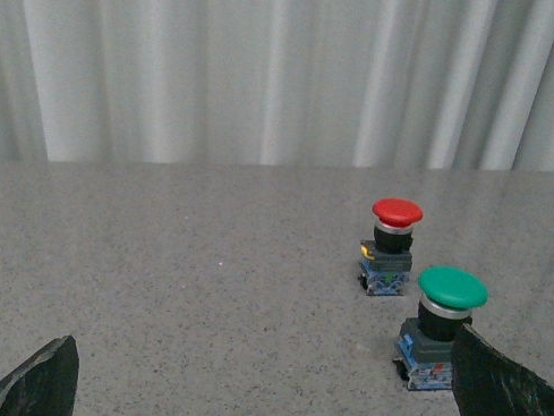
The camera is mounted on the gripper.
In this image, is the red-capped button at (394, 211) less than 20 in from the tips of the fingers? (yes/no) yes
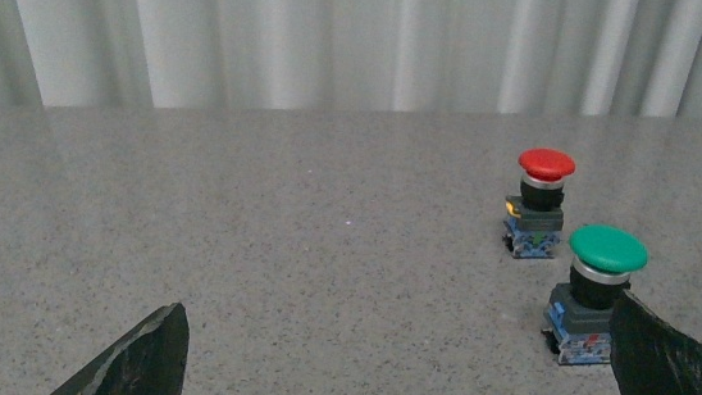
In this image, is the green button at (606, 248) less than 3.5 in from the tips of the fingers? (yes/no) no
